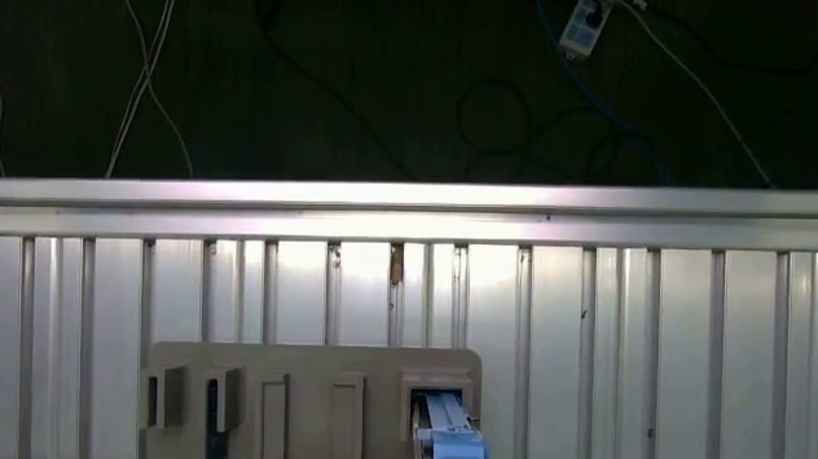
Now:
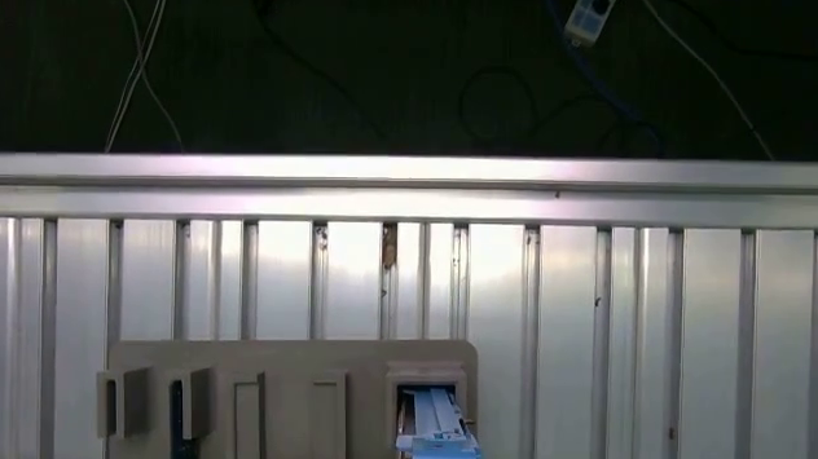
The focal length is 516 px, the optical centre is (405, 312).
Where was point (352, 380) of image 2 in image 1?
[369, 383]
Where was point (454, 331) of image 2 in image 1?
[455, 341]
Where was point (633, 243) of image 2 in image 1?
[616, 262]
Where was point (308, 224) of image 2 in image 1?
[323, 244]
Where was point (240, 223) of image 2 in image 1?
[261, 242]
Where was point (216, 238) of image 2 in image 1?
[240, 256]
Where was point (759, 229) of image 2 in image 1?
[728, 250]
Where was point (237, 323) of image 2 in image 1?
[259, 331]
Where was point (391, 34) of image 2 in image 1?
[391, 46]
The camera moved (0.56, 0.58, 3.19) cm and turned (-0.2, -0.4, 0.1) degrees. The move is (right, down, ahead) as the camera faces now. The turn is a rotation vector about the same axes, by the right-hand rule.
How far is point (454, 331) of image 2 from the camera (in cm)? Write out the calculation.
Same point in image 1: (455, 341)
Lens distortion: small
Without the rotation = (455, 341) rotated by (0.2, 0.4, -0.1) degrees = (459, 339)
Shift in y = 339 - 331 = 8 px, too small to triangulate
Estimated depth ≈ 28.9 cm
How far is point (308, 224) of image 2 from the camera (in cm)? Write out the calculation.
Same point in image 1: (323, 244)
Lens distortion: small
Without the rotation = (323, 244) rotated by (0.2, 0.4, -0.1) degrees = (327, 242)
Shift in x = 327 - 308 = 19 px
Pixels from centre = 327 - 405 = -78 px
Depth = (focal length · move right - pixels from centre · move ahead) / shift = (516 · 0.56 - (-78) · 3.19) / 19 = (288.96 - (-248.82)) / 19 = 537.78 / 19 = 28.3 cm
